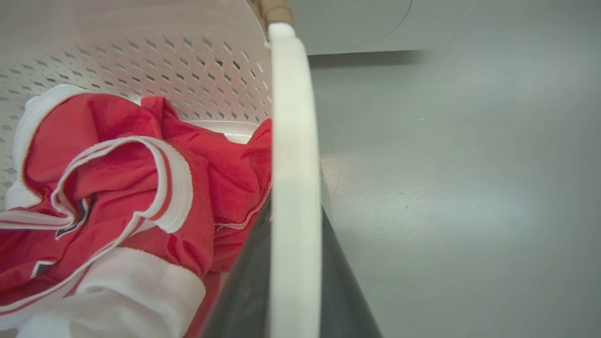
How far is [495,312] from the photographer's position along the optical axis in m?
0.18

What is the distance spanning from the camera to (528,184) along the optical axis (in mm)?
187

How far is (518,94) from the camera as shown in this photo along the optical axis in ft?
0.64

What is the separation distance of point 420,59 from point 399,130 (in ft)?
0.23

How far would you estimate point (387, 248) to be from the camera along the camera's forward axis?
206 mm

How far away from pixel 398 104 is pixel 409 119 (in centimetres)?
1.7

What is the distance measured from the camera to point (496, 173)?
194 mm

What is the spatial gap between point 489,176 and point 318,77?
0.18 metres

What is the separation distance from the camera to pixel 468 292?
0.19m

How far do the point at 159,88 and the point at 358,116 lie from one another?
177 mm

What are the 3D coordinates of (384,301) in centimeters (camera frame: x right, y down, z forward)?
(7.2, 9.8, 19.9)

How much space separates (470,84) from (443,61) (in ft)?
0.10

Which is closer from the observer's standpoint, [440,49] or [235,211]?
[235,211]

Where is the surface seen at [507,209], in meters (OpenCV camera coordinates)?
(0.172, 0.018, 0.189)

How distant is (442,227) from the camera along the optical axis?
0.20 meters

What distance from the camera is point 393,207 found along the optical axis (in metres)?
0.21

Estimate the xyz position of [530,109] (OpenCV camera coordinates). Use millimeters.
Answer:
(198, -68, 192)

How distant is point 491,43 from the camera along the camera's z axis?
20.4 centimetres

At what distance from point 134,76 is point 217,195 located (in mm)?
118
